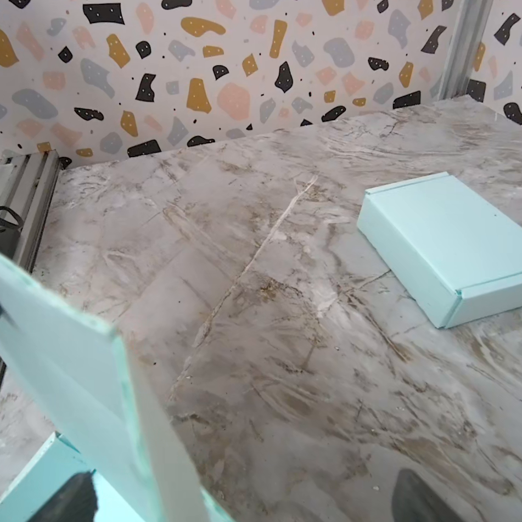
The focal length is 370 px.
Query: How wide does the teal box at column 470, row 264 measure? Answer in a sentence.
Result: The teal box at column 470, row 264 is approximately 15.5 cm in width.
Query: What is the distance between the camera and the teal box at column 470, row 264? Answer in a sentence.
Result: Looking through the camera, the teal box at column 470, row 264 is about 31.0 cm away.
